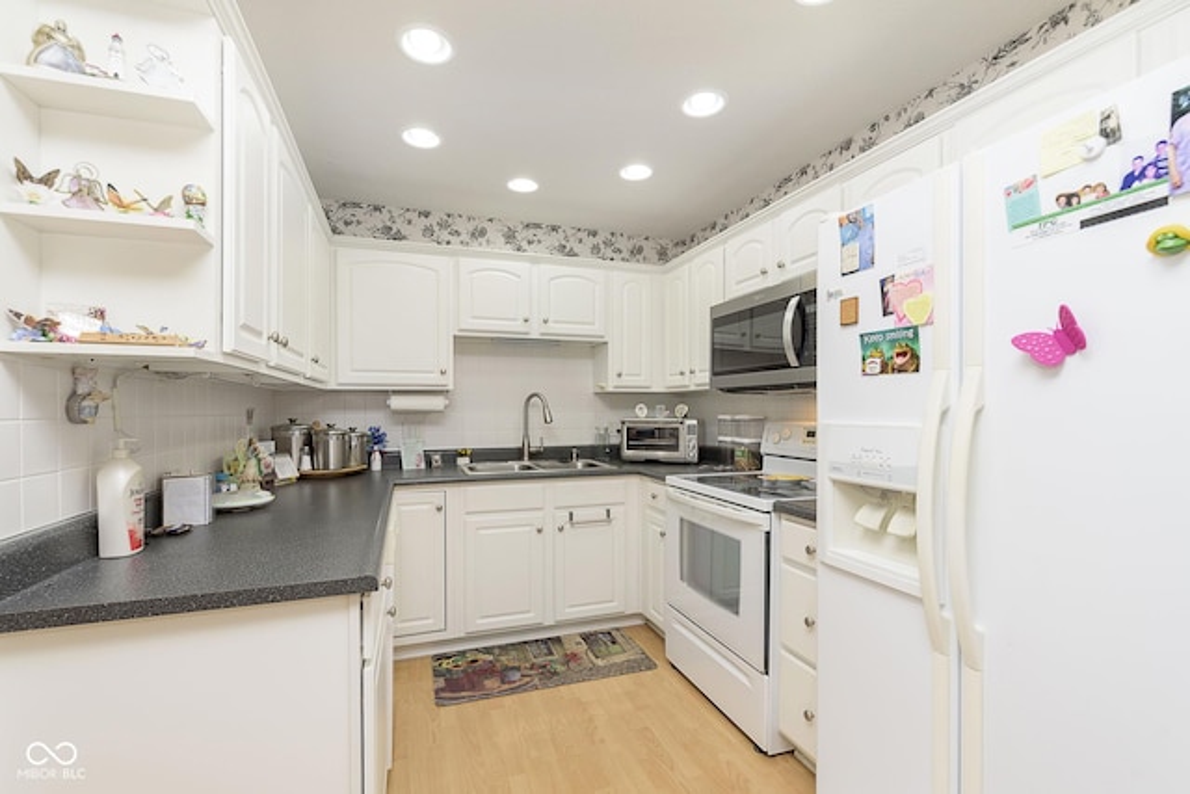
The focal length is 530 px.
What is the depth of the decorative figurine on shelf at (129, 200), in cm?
106.1
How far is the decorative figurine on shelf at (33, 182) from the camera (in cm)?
100.2
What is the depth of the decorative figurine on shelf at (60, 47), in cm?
100.4
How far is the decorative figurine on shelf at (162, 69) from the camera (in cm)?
108.2
